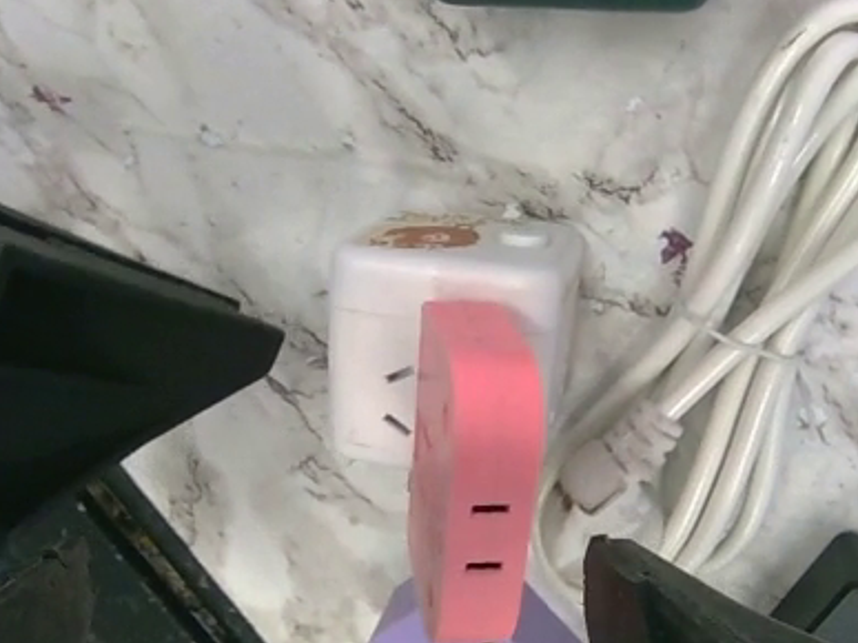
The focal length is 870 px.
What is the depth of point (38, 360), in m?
0.177
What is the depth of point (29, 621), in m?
0.123
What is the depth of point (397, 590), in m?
0.309
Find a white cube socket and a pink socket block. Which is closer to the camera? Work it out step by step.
White cube socket: at (417, 260), depth ≈ 20.3 cm
Pink socket block: at (482, 415), depth ≈ 15.6 cm
Compare the depths: 15.6 < 20.3
Closer to the camera: pink socket block
